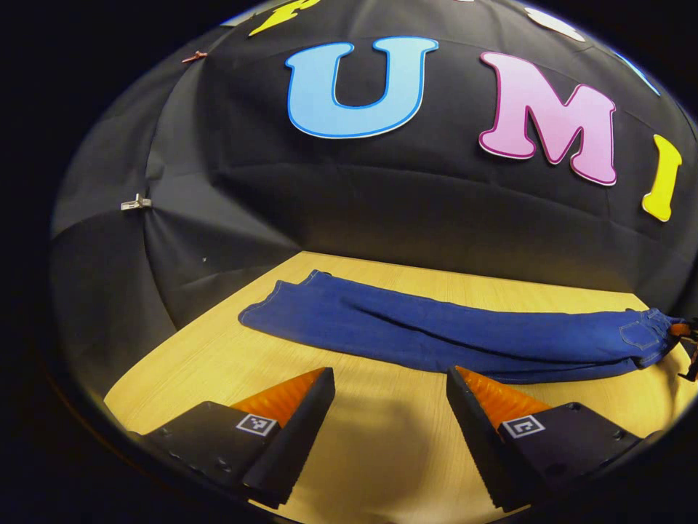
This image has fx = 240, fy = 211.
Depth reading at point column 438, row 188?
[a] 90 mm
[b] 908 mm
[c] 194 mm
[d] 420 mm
d
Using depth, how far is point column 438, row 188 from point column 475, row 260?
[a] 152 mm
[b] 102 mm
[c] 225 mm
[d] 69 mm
c
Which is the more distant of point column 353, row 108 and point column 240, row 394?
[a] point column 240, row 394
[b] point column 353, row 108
b
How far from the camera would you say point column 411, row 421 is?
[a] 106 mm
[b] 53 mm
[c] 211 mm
c
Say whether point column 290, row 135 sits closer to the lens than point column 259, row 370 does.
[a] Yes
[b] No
b
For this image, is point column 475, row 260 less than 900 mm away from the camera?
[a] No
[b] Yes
b
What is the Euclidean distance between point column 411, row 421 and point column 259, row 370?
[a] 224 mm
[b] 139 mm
a
